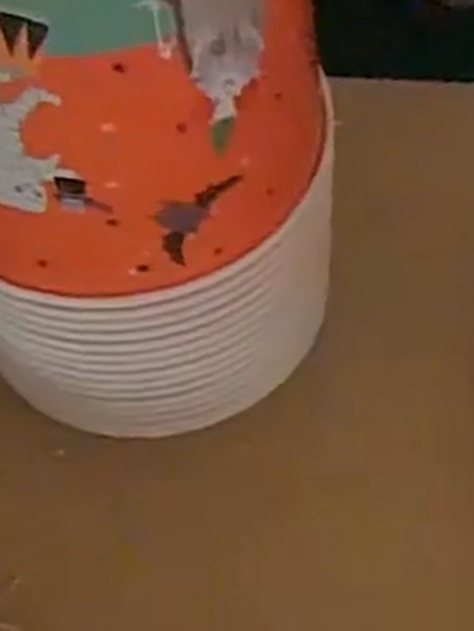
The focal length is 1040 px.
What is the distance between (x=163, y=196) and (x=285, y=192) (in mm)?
53

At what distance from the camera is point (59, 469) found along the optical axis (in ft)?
1.553

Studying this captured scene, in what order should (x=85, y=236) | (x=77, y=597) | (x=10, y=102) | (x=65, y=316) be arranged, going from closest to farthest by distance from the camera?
(x=10, y=102)
(x=85, y=236)
(x=65, y=316)
(x=77, y=597)

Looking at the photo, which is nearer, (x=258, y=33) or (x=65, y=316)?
(x=258, y=33)

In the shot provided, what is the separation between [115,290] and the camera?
362 mm

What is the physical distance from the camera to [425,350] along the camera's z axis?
557 mm

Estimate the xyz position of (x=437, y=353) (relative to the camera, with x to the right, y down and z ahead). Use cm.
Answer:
(10.8, 2.0, 55.6)

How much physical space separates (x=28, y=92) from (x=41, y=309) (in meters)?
0.111

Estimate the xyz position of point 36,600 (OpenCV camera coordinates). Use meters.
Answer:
(-0.081, 0.116, 0.427)

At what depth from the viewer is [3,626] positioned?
40.8 cm

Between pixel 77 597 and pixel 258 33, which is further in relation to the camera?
pixel 77 597

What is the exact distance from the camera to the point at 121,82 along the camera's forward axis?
290 millimetres

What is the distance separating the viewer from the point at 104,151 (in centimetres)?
30.9

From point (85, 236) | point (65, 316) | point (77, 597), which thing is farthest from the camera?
point (77, 597)

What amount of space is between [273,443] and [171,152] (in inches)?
9.40

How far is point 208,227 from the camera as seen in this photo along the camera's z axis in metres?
0.351

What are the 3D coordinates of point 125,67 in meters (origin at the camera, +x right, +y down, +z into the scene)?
(-0.030, -0.067, 0.287)

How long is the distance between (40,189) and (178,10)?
0.077 meters

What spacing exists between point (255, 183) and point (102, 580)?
20.0cm

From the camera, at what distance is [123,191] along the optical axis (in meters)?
0.324

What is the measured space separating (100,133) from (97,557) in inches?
8.65

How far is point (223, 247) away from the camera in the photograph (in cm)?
36.1

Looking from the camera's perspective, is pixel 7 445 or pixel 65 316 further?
pixel 7 445
